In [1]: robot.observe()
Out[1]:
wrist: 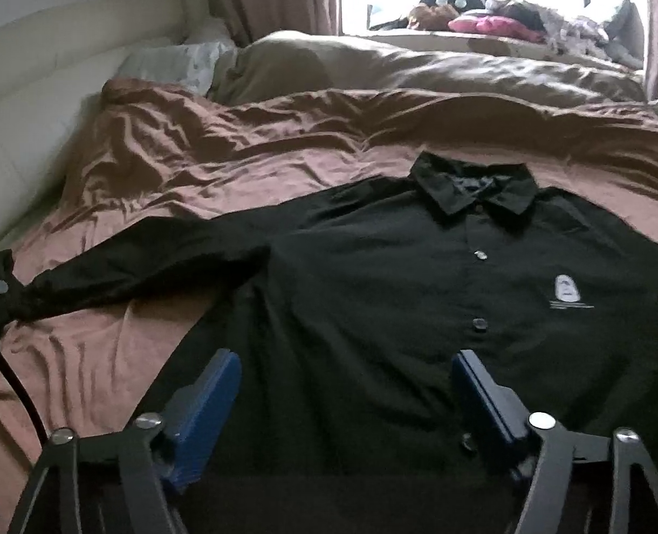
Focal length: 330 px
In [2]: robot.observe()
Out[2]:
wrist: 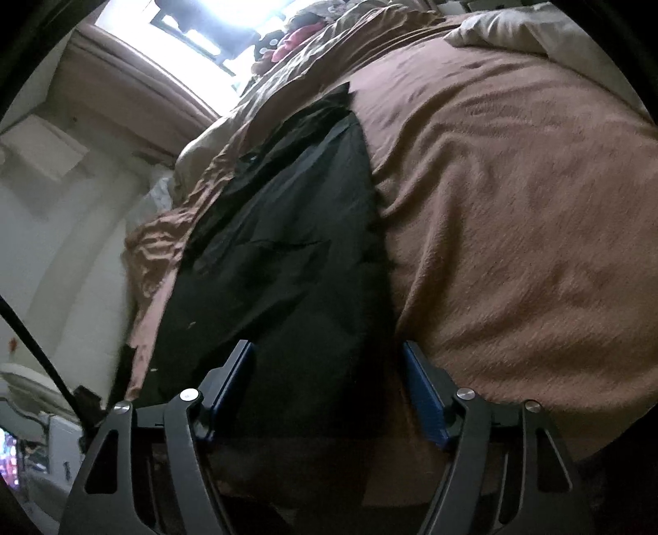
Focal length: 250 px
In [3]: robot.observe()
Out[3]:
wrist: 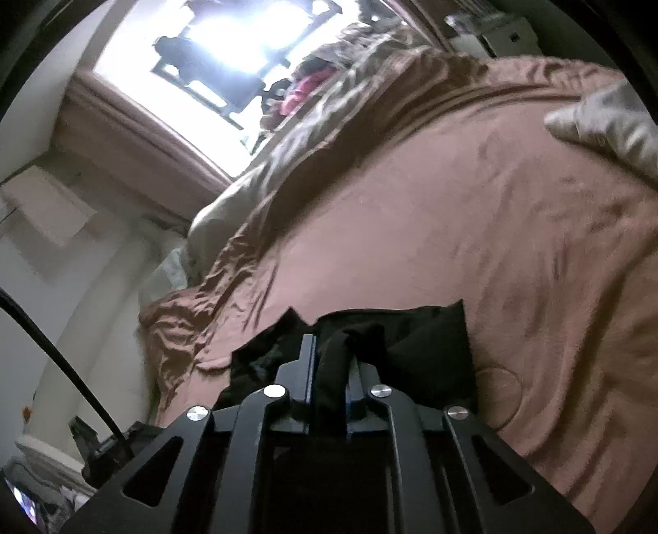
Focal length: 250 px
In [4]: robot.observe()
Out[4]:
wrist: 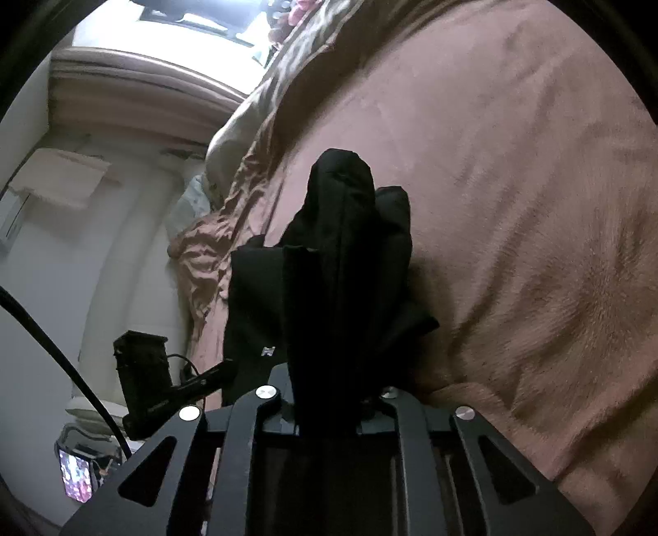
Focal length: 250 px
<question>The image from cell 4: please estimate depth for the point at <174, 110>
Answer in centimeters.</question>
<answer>Approx. 109.3 centimetres</answer>
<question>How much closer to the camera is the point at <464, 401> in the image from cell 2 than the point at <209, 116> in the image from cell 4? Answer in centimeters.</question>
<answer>114.2 centimetres</answer>
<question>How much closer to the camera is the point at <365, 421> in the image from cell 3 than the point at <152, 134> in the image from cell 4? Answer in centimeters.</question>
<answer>110.6 centimetres</answer>
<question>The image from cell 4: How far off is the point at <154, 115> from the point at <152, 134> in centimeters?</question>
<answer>Approx. 14.8 centimetres</answer>
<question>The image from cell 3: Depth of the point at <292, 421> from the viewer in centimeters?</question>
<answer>Approx. 7.4 centimetres</answer>
